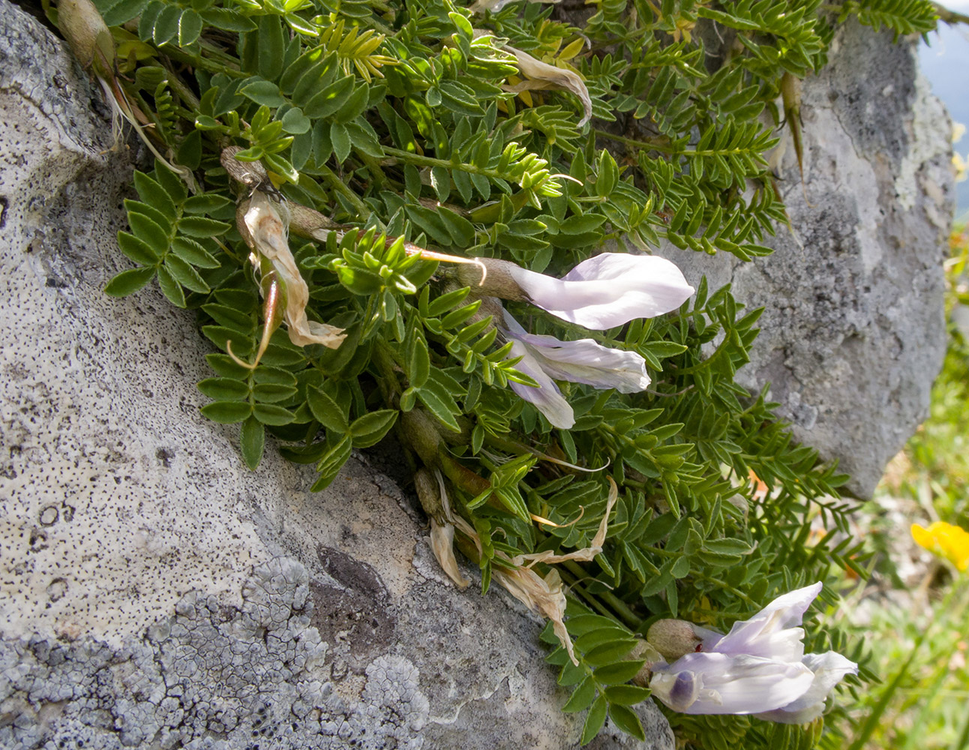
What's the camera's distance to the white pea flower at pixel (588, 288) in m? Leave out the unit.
0.119
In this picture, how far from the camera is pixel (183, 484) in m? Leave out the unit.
0.116
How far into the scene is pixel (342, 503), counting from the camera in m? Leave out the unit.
0.130
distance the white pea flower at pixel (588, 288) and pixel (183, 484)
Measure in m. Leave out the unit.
0.048
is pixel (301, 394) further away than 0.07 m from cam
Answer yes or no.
Yes.
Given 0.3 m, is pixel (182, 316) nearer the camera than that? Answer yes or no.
Yes.
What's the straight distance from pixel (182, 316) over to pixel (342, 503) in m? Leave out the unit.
0.028
